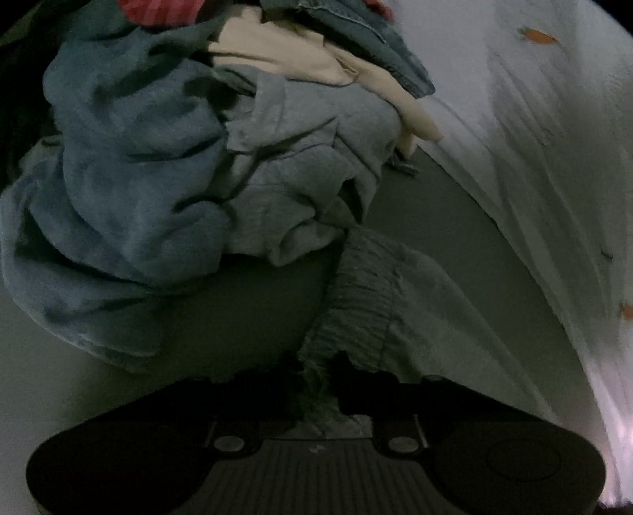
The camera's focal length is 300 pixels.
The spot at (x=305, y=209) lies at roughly 8.2 in from the camera.
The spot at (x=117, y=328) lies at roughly 5.3 in from the camera.
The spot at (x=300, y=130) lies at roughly 7.4 in from the camera.
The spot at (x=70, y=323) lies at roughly 4.8 in from the camera.
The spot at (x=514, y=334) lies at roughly 12.3 in from the camera.
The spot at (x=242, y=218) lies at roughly 7.2 in from the camera.
